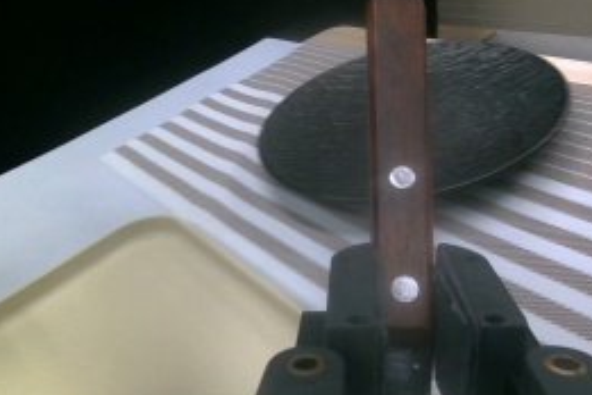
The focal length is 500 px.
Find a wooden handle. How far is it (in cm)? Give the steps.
Location: (402, 187)
Edge pixels: (370, 167), (429, 166)
Size in pixels = sqrt((429 - 370)^2 + (167 - 166)^2) = 59 px
True size: about 1.1 cm
Distance from the camera = focal length * true size / size in pixels = 500 * 1.1 / 59 = 9.3 cm
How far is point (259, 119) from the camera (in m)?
0.414
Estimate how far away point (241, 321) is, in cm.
24.5
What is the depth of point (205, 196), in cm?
34.2
